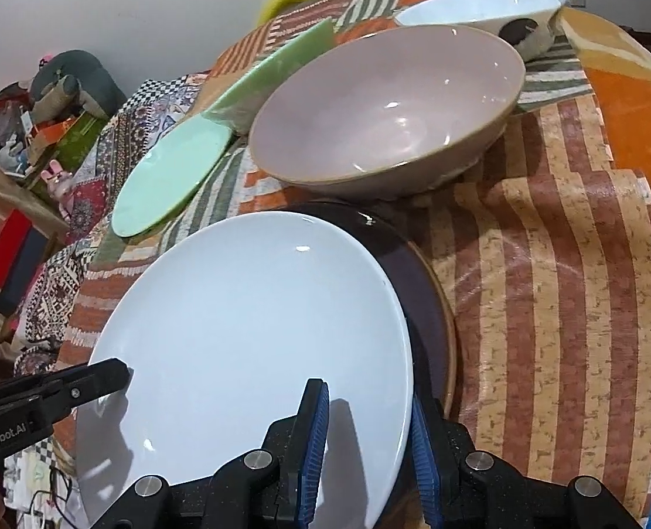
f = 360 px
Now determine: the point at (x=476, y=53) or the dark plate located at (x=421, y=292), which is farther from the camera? The point at (x=476, y=53)
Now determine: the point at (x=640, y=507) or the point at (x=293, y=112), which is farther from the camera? The point at (x=293, y=112)
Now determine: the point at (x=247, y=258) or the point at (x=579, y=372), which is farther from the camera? The point at (x=247, y=258)
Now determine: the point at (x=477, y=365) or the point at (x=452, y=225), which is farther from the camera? The point at (x=452, y=225)
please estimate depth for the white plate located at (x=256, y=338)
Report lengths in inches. Approx. 5.8 inches
